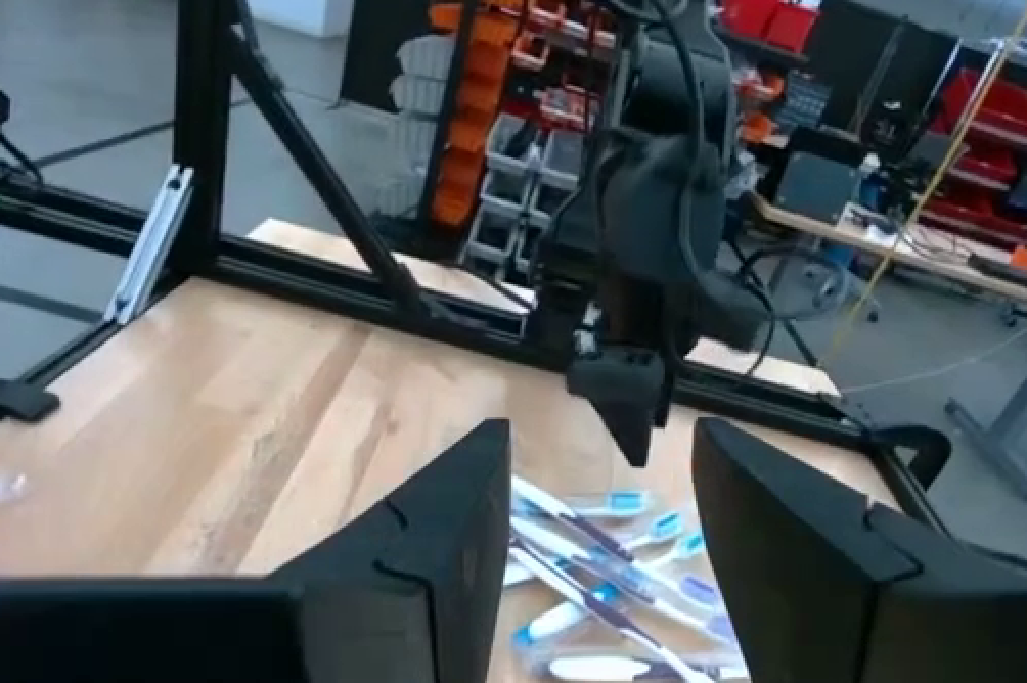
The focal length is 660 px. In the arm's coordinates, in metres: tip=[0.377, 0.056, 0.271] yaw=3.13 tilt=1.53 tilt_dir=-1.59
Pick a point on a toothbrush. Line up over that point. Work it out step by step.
Toothbrush: pixel (530, 555)
Where the gripper would land: below the picture
Gap right in the picture ≈ 0.047 m
Gap up in the picture ≈ 0.252 m
Picture right, in the arm's axes = (cos(yaw), sin(yaw)) = (cos(3.13), sin(3.13)) = (-1.000, 0.012)
Picture up, in the arm's axes = (-sin(yaw), cos(yaw)) = (-0.012, -1.000)
Move = gap right · picture right + gap up · picture up = 0.047 · (-1.000, 0.012) + 0.252 · (-0.012, -1.000) = (-0.050, -0.251) m
New position = tip + move = (0.377, 0.056) + (-0.050, -0.251) = (0.327, -0.195) m
Distance to move = √((-0.050)² + (-0.251)²) = 0.256 m
Lined up already (within 0.02 m)? 0.256 ≥ 0.02, so no
